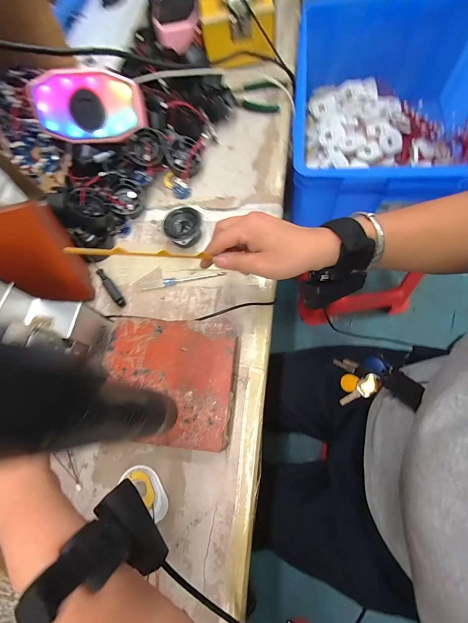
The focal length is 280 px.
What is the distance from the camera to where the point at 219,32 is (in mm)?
508

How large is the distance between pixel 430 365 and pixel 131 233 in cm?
46.3

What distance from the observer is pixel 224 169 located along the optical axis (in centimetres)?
46.5

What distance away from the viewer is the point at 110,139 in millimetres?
440

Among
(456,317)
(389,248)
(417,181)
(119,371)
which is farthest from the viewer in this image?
(456,317)

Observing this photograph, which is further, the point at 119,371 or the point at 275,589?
the point at 275,589

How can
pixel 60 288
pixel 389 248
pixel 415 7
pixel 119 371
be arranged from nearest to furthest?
pixel 389 248
pixel 119 371
pixel 60 288
pixel 415 7

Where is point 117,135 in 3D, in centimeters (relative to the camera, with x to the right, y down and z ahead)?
(-18.0, -27.2, 43.9)

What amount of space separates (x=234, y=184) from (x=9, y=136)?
37.5 centimetres

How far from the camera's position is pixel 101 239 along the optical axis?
0.41 metres

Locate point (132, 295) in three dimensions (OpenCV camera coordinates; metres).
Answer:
(-0.139, -0.022, 0.391)

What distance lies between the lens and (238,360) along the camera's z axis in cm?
33.9

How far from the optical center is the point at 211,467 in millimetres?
301

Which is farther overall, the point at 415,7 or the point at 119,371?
the point at 415,7

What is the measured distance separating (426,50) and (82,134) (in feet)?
2.85

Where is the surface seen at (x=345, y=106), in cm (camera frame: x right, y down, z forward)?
(30.7, -56.4, 78.4)

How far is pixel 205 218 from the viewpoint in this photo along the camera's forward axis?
0.43 meters

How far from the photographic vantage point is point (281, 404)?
1.708 ft

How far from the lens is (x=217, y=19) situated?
0.51m

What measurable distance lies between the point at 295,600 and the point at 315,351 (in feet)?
2.67

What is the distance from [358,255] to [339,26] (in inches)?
34.37

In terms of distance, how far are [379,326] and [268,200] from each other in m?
0.91

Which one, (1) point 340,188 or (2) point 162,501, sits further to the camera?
(1) point 340,188
